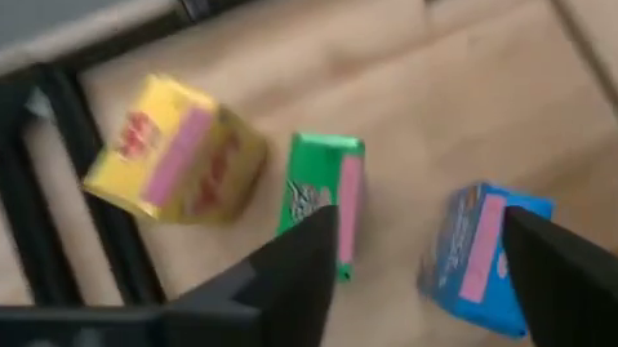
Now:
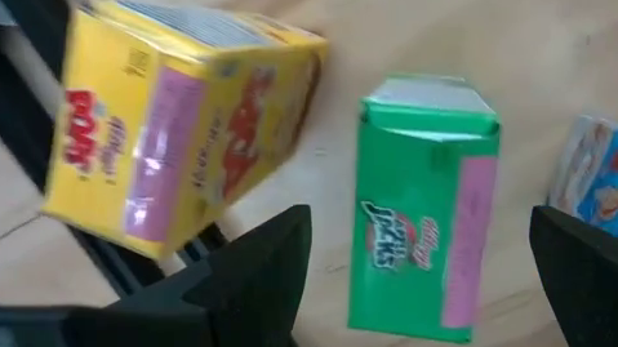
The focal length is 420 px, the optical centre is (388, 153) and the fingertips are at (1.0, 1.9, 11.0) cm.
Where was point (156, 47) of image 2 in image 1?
[189, 96]
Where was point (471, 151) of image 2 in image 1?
[348, 152]
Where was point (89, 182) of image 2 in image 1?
[127, 165]
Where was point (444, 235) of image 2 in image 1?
[333, 196]
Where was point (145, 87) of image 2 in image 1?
[179, 113]
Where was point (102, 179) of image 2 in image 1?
[137, 164]
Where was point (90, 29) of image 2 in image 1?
[157, 84]
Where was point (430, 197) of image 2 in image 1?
[326, 176]
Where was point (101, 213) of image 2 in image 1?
[128, 186]
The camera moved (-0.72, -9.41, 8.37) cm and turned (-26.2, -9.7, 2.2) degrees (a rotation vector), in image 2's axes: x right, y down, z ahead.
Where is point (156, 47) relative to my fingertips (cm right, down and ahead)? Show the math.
Same point in image 1: (189, 96)
Lens distortion: small
With the camera's turn undone = (189, 96) rotated by (26.2, 9.7, -2.2) degrees = (238, -109)
Parallax in y = -109 − 47 = -156 px
Pixels from centre = -109 − 153 = -262 px
Depth = (focal length × move down − pixels from centre × move ahead) ÷ parallax = (420 × (-9.41) − (-262) × 8.37) ÷ (-156) = (-3952.2 − (-2192.94)) ÷ (-156) = -1759.26 ÷ (-156) = 11.3 cm
Right of the camera = (x − centre x) × depth ÷ focal length = (156 − 388) × 11.3 ÷ 420 = -6.2 cm
Down from the camera = (y − centre y) × depth ÷ focal length = (47 − 153) × 11.3 ÷ 420 = -2.9 cm
Offset = (right, down, depth) − fingertips = (-6.2, -2.9, 11.3) − (1.0, 1.9, 11.0) = (-7.2, -4.8, 0.3) cm
Between the fingers? no
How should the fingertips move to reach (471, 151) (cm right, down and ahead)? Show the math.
Same point in image 1: (348, 152)
Lens distortion: small
With the camera's turn undone = (348, 152) rotated by (26.2, 9.7, -2.2) degrees = (416, -55)
Parallax in y = -55 − 151 = -206 px
Pixels from centre = -55 − 153 = -208 px
Depth = (focal length × move down − pixels from centre × move ahead) ÷ parallax = (420 × (-9.41) − (-208) × 8.37) ÷ (-206) = (-3952.2 − (-1740.96)) ÷ (-206) = -2211.24 ÷ (-206) = 10.7 cm
Right of the camera = (x − centre x) × depth ÷ focal length = (471 − 388) × 10.7 ÷ 420 = 2.1 cm
Down from the camera = (y − centre y) × depth ÷ focal length = (151 − 153) × 10.7 ÷ 420 = -0.1 cm
Offset = (right, down, depth) − fingertips = (2.1, -0.1, 10.7) − (1.0, 1.9, 11.0) = (1.1, -2.0, -0.3) cm
Between the fingers? no
